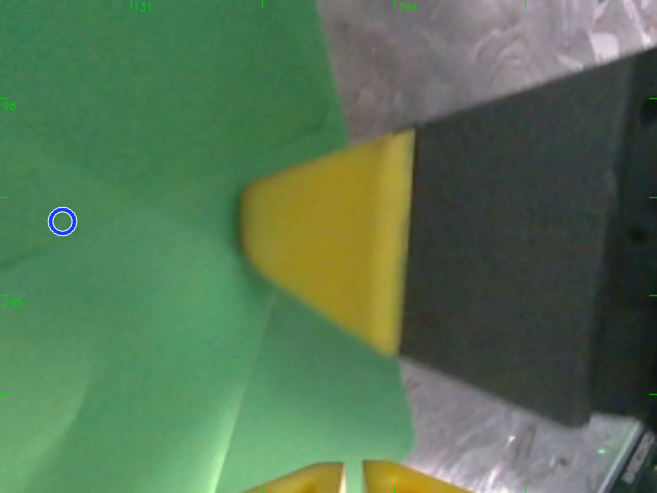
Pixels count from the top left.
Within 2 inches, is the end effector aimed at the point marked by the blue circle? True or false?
false
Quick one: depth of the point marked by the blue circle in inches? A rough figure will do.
Estimated at 4 inches.
